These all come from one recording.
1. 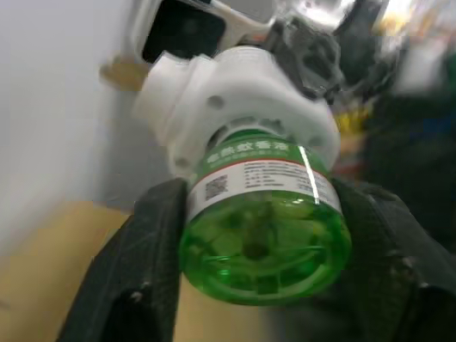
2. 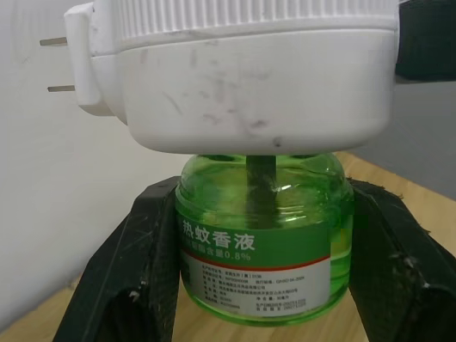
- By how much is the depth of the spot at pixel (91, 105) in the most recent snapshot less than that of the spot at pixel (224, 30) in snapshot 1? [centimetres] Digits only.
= 12.8
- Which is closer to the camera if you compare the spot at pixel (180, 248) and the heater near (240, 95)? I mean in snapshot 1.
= spot at pixel (180, 248)
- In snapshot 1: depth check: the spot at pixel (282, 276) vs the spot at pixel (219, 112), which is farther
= spot at pixel (219, 112)
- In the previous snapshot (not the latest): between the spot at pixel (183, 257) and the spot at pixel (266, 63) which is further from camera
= spot at pixel (266, 63)
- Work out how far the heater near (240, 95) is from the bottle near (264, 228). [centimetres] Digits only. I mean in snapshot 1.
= 4.8
